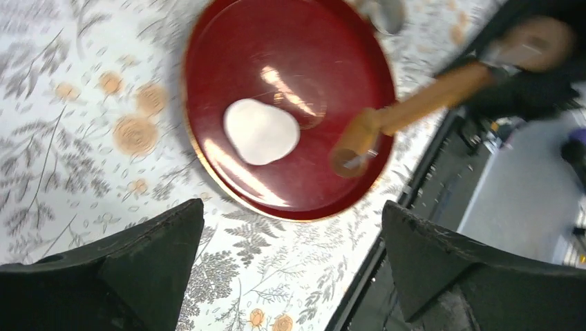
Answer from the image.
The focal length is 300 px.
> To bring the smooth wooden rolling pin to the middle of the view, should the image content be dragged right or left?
left
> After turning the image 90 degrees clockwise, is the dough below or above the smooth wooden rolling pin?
above
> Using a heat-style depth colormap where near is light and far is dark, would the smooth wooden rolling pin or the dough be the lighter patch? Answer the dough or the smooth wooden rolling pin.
the smooth wooden rolling pin
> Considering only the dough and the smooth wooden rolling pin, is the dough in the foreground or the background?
the background
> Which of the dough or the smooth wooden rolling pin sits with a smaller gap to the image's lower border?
the dough
